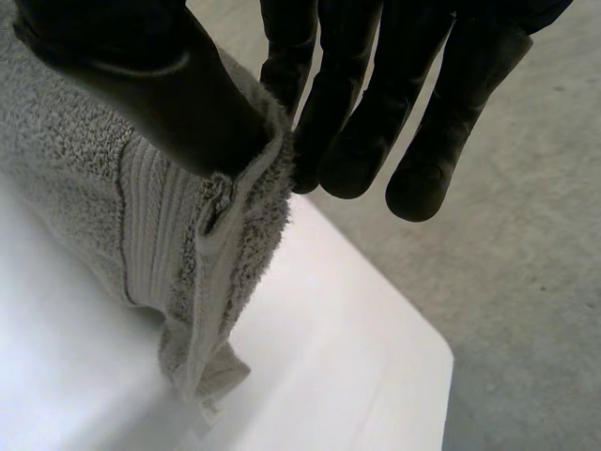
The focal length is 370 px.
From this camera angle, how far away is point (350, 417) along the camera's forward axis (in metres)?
0.463

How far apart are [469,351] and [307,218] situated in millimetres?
423

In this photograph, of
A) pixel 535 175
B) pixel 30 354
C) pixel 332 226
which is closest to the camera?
pixel 30 354

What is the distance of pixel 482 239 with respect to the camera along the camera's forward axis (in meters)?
0.675

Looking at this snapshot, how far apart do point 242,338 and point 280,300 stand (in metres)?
0.099

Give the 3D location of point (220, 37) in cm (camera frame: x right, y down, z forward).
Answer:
(-16.7, -40.2, 79.8)

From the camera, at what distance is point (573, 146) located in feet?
1.885

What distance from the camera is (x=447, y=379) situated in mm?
664

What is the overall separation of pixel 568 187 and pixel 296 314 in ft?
1.583

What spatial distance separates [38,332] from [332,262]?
47.1 centimetres

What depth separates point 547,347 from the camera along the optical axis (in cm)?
67.4

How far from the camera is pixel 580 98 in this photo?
1.817ft

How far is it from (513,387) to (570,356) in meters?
0.123

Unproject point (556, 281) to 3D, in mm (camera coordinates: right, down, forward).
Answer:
(450, 103, 637)

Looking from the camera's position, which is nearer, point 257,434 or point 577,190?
point 257,434

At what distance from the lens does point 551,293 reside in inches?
25.43

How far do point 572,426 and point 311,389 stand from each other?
0.580 m

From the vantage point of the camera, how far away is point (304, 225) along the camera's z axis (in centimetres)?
71.7

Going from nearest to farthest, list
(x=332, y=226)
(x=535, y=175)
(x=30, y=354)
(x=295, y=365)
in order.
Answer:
(x=30, y=354)
(x=295, y=365)
(x=535, y=175)
(x=332, y=226)

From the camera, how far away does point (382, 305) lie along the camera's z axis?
69.2 centimetres

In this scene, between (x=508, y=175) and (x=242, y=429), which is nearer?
(x=242, y=429)

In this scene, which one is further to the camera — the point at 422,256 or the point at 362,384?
the point at 422,256

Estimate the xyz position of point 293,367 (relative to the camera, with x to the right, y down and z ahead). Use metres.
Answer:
(-0.005, 0.182, 0.462)
